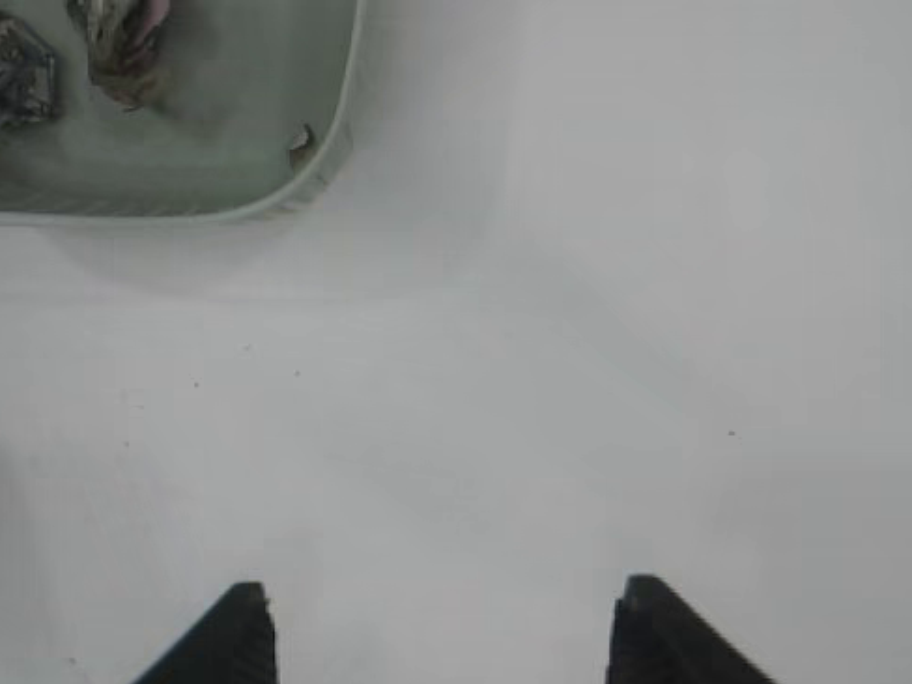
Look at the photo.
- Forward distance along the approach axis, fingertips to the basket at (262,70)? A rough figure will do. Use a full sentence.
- The remaining forward travel before the fingers are even with the basket at (262,70) is 9 in.
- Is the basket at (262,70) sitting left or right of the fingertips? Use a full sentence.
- The lateral correction needed for the basket at (262,70) is to the left.
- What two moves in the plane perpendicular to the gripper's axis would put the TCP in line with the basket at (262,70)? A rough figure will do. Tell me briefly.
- Go 2 in to the left and 2 in up.
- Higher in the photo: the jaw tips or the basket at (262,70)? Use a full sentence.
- The basket at (262,70) is higher in the photo.
